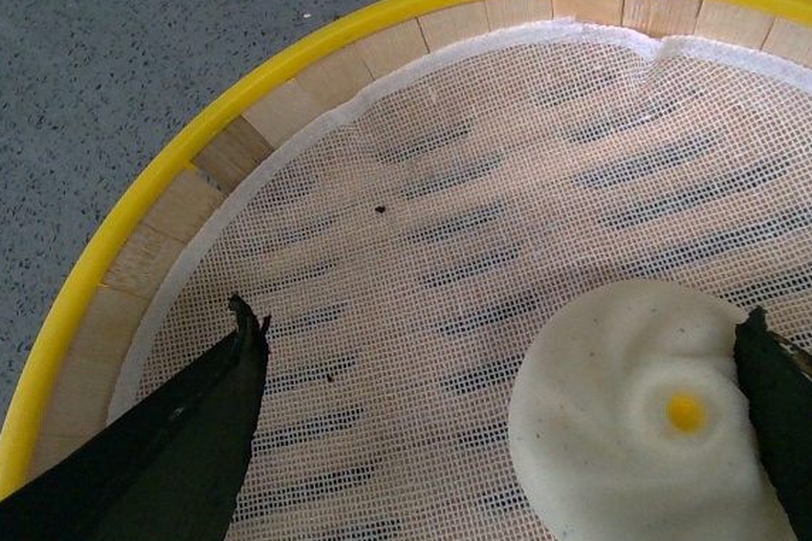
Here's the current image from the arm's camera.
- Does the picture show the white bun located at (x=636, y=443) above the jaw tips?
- No.
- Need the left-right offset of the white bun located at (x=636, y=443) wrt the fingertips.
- Right by 0.9 in.
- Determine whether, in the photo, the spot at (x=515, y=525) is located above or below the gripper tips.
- Below.
